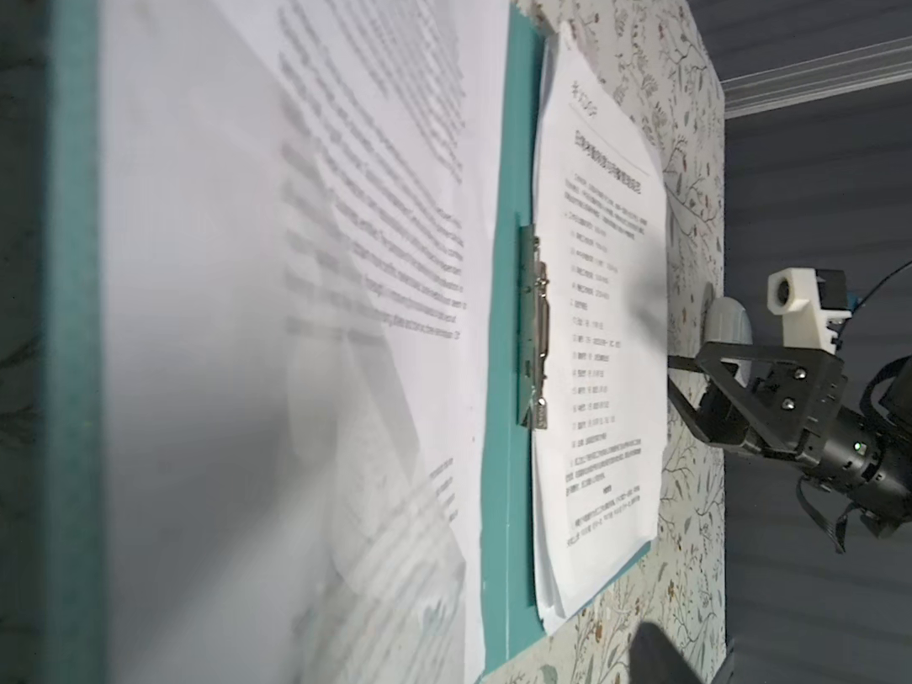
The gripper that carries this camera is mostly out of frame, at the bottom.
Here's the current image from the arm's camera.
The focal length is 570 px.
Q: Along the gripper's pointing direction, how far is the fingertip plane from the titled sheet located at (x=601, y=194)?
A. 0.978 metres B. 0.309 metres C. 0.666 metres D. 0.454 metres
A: B.
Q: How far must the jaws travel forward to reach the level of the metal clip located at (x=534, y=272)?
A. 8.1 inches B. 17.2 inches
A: A.
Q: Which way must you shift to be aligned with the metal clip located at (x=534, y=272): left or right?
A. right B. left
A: A.
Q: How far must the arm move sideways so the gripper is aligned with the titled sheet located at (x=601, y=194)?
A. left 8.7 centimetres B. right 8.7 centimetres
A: B.
